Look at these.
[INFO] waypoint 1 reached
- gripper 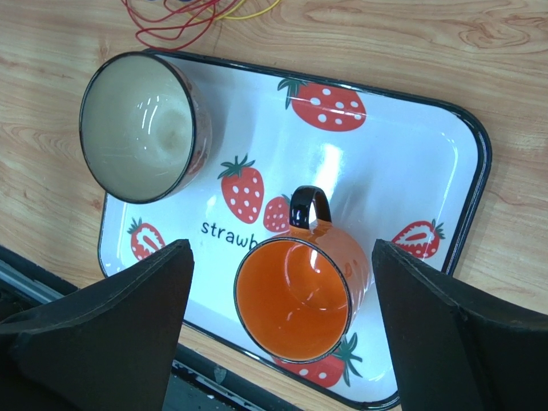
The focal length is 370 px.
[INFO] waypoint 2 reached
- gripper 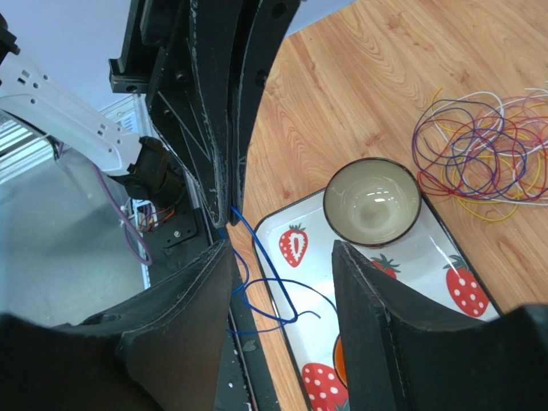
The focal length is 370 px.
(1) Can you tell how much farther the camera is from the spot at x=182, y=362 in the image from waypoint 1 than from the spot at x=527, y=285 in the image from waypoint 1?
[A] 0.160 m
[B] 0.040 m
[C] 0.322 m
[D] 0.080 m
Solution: [A] 0.160 m
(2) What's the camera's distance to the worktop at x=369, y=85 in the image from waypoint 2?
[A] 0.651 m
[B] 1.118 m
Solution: [A] 0.651 m
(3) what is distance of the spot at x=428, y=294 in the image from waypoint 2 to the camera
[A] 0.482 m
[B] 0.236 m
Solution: [A] 0.482 m
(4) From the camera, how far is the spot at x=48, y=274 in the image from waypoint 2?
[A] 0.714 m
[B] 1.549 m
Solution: [A] 0.714 m
